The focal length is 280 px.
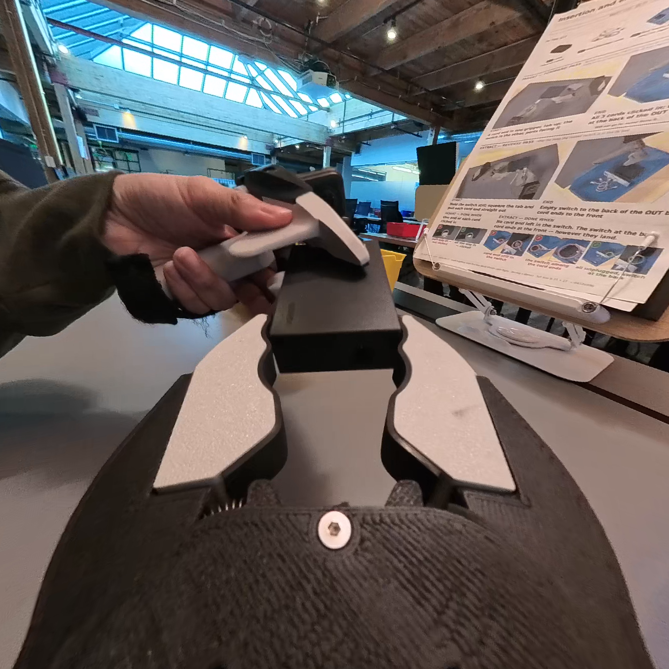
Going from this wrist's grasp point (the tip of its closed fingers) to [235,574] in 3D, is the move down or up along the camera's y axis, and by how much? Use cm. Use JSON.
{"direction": "down", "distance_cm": 4.6}

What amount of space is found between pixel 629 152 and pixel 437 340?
410 mm

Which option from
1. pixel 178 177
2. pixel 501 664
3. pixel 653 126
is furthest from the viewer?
pixel 653 126

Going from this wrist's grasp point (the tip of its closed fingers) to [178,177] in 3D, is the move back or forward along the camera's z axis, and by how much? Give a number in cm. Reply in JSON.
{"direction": "forward", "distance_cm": 2.4}

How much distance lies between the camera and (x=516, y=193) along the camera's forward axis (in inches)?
15.21

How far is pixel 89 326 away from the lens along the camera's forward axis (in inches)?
14.73

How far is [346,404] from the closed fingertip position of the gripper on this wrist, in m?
0.151

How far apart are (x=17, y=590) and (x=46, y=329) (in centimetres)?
15.2

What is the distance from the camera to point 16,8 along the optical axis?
306.9 centimetres

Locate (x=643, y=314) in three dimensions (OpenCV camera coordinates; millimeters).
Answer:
(294, -19, 267)

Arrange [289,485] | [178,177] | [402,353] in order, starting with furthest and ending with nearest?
[289,485]
[178,177]
[402,353]

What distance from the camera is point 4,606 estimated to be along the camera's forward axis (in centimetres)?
12.4

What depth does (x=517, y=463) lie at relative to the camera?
65 mm

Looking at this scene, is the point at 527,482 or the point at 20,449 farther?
the point at 20,449

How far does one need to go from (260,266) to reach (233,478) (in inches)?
6.08

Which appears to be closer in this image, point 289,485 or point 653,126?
point 289,485

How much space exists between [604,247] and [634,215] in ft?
0.128

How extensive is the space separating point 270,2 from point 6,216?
603.1 cm

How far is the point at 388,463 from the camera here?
0.253 ft

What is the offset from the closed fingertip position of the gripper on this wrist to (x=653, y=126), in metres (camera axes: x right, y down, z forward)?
(0.346, -0.218, 0.160)

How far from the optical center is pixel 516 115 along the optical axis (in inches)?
16.70

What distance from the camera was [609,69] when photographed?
35.7 centimetres

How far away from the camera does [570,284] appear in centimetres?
31.0

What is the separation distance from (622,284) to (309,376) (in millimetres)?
330

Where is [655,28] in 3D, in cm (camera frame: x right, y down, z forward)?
(38.9, -37.1, 34.1)

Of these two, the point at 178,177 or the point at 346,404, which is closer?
the point at 178,177

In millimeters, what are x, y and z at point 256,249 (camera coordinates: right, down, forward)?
(-39, -42, 140)
